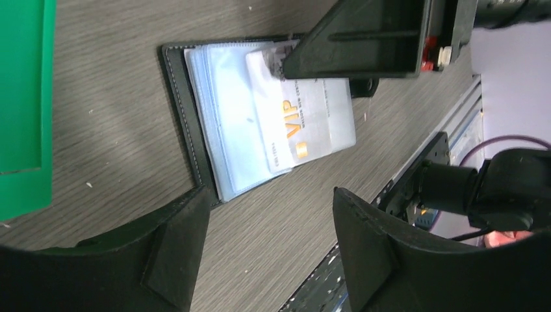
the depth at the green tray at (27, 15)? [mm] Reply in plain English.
It's 94 millimetres away.
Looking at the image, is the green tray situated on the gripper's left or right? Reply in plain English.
Confirmed: left.
